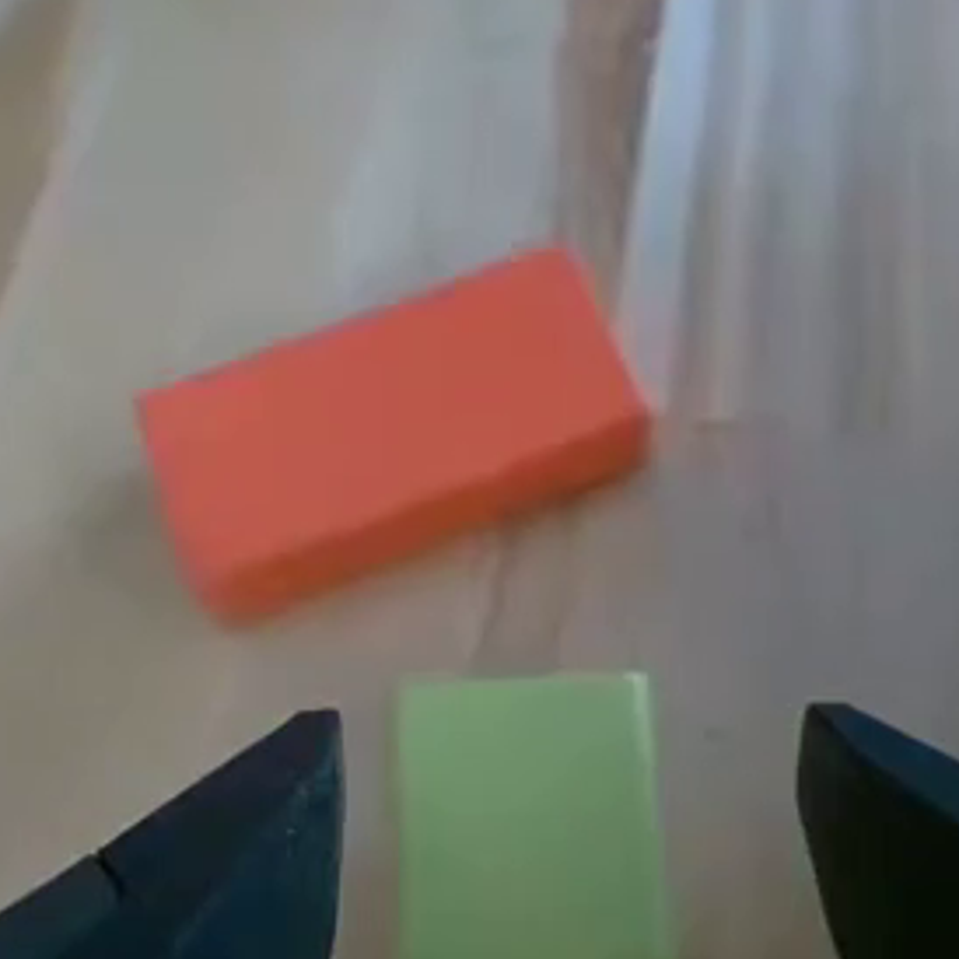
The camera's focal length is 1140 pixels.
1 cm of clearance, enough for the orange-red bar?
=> no
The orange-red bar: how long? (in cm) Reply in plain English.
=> Around 6.0 cm, longest side.
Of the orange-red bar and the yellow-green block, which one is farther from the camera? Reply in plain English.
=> The orange-red bar lies farther out.
